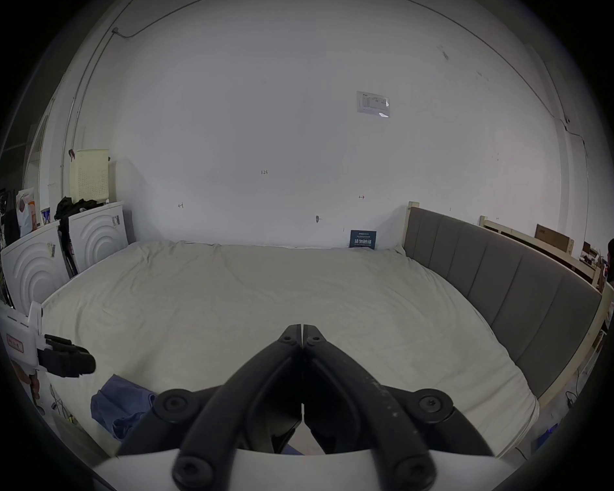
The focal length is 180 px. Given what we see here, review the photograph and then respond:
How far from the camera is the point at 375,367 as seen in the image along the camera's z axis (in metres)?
0.348

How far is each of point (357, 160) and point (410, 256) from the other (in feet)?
2.164

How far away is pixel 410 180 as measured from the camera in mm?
1059

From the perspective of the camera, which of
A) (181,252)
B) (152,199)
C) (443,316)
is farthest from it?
(152,199)

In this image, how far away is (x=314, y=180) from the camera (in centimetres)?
107.5

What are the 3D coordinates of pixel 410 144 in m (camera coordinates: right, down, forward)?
(0.689, -0.668, 0.983)

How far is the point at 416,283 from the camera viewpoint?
0.685 meters

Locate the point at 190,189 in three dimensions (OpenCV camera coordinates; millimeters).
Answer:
(-810, -393, 1078)

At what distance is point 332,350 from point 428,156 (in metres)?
1.403

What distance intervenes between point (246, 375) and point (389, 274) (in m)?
0.828

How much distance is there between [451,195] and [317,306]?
1294mm

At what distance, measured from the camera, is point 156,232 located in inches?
46.17

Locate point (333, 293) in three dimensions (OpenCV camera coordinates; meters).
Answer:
(0.094, 0.172, 0.645)

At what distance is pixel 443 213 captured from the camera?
1.116m

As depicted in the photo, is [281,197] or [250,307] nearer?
[250,307]

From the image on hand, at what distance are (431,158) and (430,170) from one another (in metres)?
0.087

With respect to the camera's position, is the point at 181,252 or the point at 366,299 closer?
the point at 366,299

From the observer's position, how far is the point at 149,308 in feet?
1.476

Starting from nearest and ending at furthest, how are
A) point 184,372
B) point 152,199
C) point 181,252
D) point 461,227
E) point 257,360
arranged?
point 257,360 → point 184,372 → point 461,227 → point 181,252 → point 152,199

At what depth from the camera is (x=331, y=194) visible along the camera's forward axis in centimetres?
110.1

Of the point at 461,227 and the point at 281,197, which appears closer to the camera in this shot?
the point at 461,227

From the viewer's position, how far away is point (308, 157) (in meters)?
1.031

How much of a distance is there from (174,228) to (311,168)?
1087mm
